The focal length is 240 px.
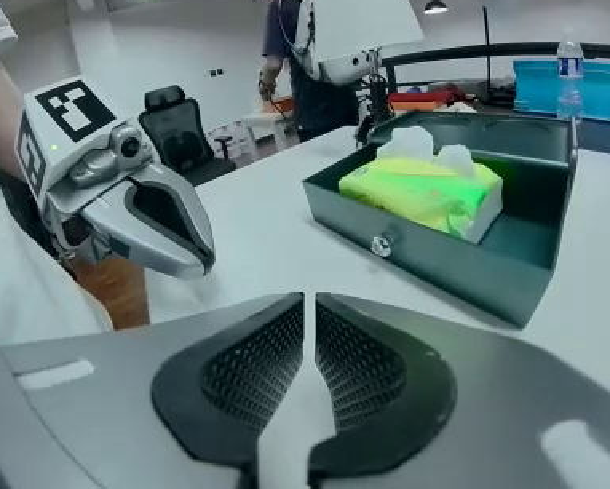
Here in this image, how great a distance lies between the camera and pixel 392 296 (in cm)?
19.7

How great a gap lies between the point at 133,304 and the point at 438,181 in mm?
1838

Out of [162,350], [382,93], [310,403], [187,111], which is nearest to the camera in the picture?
[162,350]

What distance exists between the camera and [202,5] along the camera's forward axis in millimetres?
2385

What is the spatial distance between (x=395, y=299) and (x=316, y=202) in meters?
0.135

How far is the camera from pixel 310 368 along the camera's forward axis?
169 mm

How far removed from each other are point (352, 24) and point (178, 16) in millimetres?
4112

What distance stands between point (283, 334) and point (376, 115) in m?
0.478

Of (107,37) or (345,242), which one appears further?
(107,37)

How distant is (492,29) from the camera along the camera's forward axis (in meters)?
2.332

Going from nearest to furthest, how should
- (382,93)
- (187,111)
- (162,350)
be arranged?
(162,350), (382,93), (187,111)

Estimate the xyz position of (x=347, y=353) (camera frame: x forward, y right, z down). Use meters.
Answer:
(0.091, 0.015, 0.042)

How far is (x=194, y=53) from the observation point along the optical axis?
270.9 centimetres

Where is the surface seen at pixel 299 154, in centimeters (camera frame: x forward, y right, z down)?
(54.1, -1.4, -21.1)

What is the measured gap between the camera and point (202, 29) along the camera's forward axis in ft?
8.463

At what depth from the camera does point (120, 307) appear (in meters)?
1.437

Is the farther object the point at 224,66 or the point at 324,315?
the point at 224,66

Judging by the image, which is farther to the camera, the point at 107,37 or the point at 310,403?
the point at 107,37

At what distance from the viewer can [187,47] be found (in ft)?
8.595

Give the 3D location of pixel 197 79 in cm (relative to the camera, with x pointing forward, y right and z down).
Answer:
(291.3, -169.7, -242.8)

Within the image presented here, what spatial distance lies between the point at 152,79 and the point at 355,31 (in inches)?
151.33

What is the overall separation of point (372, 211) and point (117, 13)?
4490mm

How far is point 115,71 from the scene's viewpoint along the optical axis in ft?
7.577
